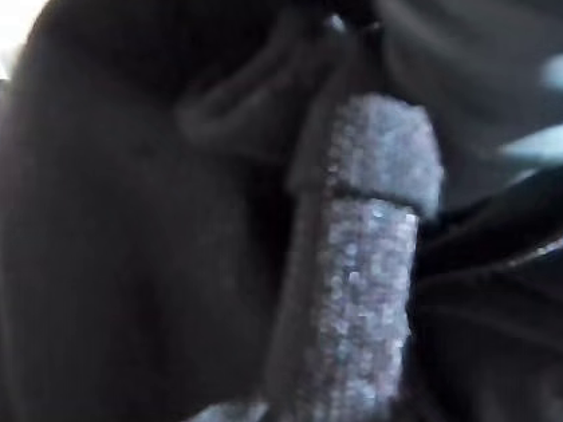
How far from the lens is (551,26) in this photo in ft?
0.20

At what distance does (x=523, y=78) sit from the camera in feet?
0.22

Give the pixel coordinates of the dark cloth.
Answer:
(118,269)

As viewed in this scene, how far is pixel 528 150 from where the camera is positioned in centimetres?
7.5

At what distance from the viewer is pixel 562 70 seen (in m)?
0.07

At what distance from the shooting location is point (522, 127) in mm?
74

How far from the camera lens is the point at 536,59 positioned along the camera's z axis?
2.58 inches
